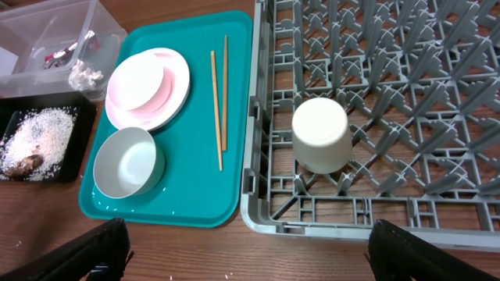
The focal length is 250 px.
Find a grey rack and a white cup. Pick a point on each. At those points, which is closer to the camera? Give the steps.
Grey rack: pixel (394, 57), depth ≈ 37.6 cm
White cup: pixel (322, 143), depth ≈ 25.1 cm
Depths: 25.1 < 37.6
Closer: white cup
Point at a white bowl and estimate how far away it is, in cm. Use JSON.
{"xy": [129, 164], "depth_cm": 45.7}
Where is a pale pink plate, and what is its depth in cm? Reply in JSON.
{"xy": [123, 119], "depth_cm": 48.4}
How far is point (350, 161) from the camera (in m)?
0.356
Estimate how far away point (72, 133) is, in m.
0.478
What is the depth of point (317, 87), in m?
0.394
